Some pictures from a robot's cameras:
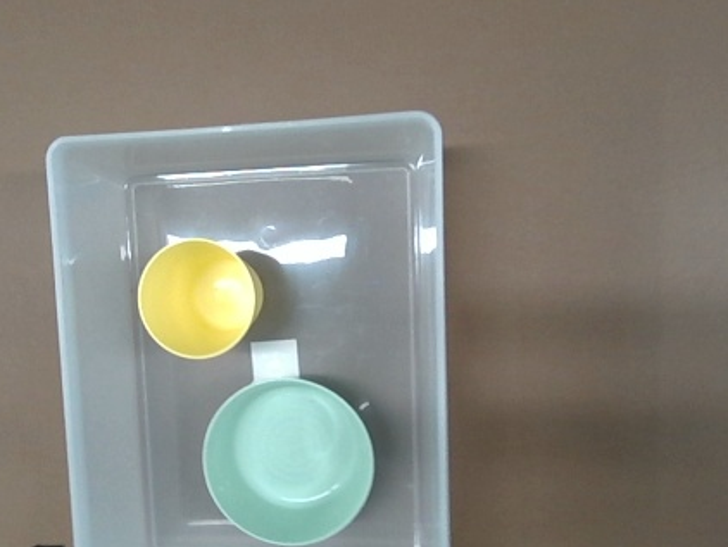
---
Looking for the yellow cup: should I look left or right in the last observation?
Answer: Left.
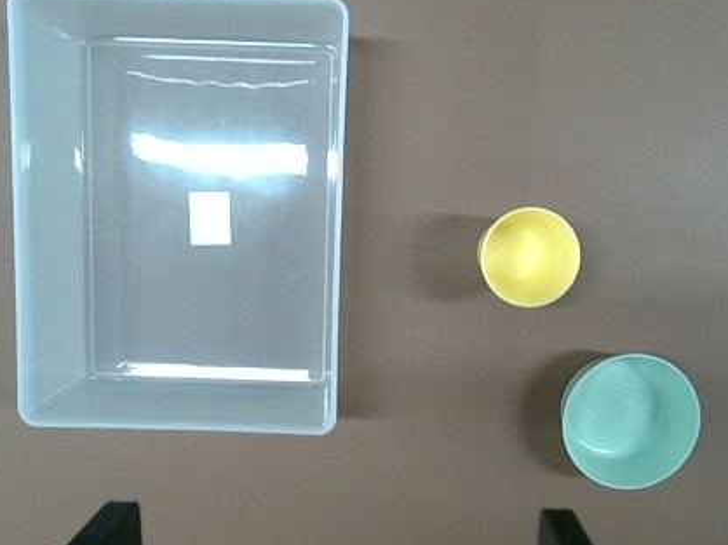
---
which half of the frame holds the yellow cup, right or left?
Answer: Right.
